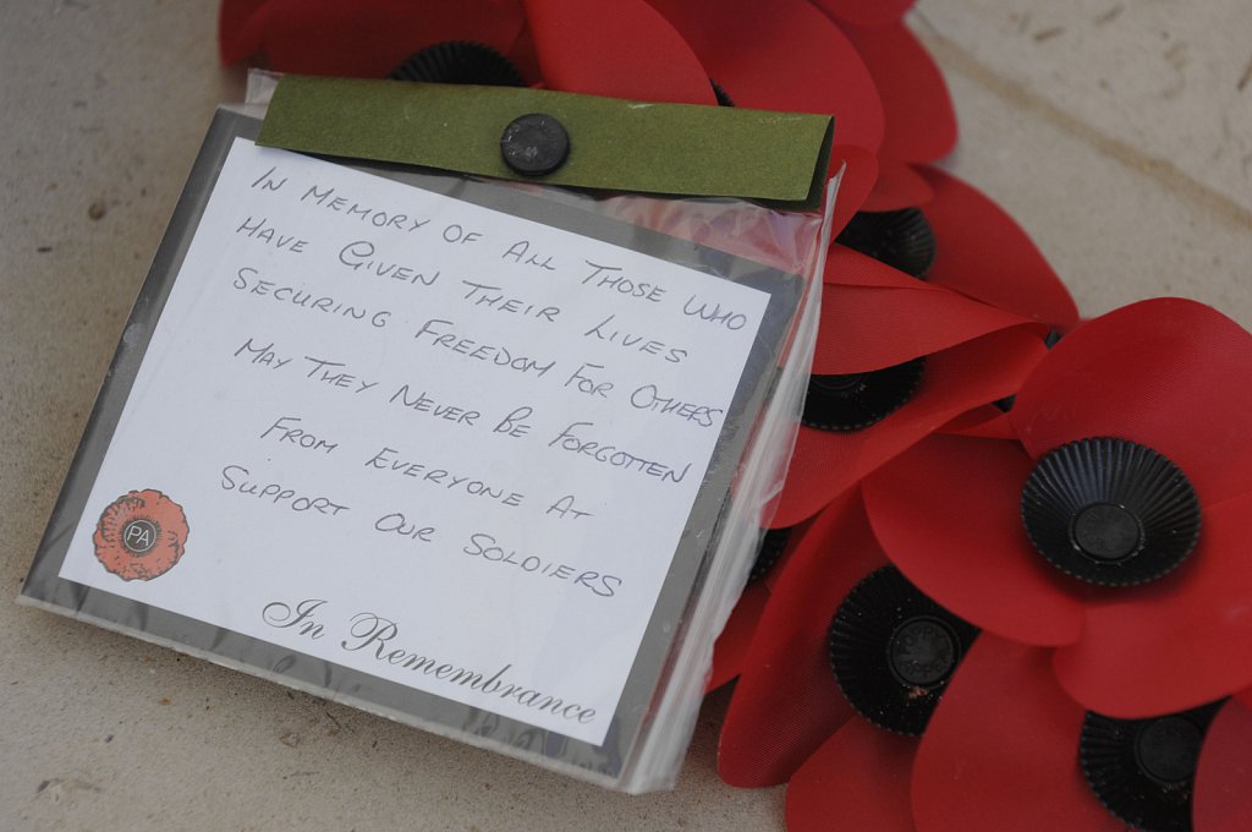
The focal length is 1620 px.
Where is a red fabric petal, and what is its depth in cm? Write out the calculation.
Position in the image: (795, 655)
Edge pixels: (750, 784), (852, 494)
Apparent size = sqrt((852 - 750)**2 + (784 - 494)**2) = 307 px
Physical size ~ 5.0 cm
Distance from the camera = focal length * physical size / apparent size = 1620 * 5.0 / 307 = 26.4 cm
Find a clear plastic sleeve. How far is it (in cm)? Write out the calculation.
Position in the image: (428, 361)
Edge pixels: (78, 455), (785, 455)
Apparent size = 785 - 78 = 707 px
Physical size ~ 11.4 cm
Distance from the camera = focal length * physical size / apparent size = 1620 * 11.4 / 707 = 26.1 cm
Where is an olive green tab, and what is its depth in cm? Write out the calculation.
Position in the image: (588, 125)
Edge pixels: (273, 110), (824, 160)
Apparent size = sqrt((824 - 273)**2 + (160 - 110)**2) = 553 px
Physical size ~ 9.0 cm
Distance from the camera = focal length * physical size / apparent size = 1620 * 9.0 / 553 = 26.4 cm
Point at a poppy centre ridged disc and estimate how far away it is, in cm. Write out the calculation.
Position in the image: (1110, 512)
Edge pixels: (1022, 492), (1198, 530)
Apparent size = sqrt((1198 - 1022)**2 + (530 - 492)**2) = 180 px
Physical size ~ 2.8 cm
Distance from the camera = focal length * physical size / apparent size = 1620 * 2.8 / 180 = 25.2 cm
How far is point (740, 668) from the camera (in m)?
0.261
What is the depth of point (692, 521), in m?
0.256
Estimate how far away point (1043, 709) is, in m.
0.251
